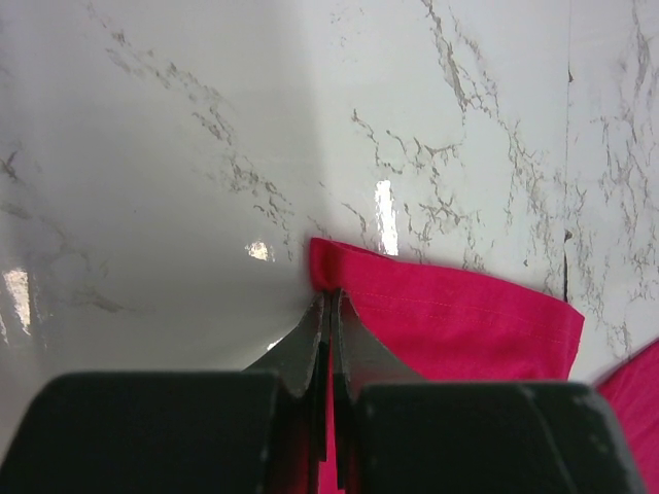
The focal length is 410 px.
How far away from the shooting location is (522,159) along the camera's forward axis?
0.635ft

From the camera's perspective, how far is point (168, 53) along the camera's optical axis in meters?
0.112

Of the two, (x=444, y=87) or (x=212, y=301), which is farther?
(x=444, y=87)

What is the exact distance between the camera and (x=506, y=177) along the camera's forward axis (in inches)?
7.48

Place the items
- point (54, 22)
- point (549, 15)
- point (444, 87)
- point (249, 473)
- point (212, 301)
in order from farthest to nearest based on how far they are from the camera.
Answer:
point (549, 15)
point (444, 87)
point (212, 301)
point (54, 22)
point (249, 473)

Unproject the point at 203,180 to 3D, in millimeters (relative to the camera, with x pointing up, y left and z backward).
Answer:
(21, 40, -123)

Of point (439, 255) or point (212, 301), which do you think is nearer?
point (212, 301)

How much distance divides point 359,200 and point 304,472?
0.106m

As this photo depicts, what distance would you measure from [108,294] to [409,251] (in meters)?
0.111

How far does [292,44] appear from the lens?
0.129m

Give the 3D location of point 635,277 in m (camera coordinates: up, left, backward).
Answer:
(-0.020, -0.207, -0.274)

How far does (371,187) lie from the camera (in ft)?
0.504

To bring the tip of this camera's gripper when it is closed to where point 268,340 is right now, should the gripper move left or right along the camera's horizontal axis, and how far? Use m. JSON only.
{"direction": "left", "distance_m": 0.022}

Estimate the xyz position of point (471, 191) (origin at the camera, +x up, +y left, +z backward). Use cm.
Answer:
(2.5, -6.1, -18.0)

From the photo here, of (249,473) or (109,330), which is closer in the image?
(249,473)

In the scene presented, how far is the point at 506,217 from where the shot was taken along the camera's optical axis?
0.641 feet

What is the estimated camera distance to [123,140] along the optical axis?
0.111m

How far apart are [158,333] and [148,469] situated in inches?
4.12

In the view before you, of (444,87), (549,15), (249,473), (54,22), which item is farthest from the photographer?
(549,15)

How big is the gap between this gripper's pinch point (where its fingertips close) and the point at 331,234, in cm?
2.4

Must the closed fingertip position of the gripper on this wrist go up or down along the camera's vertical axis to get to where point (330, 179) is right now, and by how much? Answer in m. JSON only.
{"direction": "up", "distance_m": 0.043}

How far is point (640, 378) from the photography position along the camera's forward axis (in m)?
0.300

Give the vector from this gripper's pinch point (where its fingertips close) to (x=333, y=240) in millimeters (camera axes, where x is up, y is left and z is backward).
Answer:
(22, -1, 0)

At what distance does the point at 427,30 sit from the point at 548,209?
11.5 centimetres

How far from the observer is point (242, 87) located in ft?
0.406

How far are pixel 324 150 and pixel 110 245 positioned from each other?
0.074m

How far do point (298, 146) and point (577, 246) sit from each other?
7.19 inches
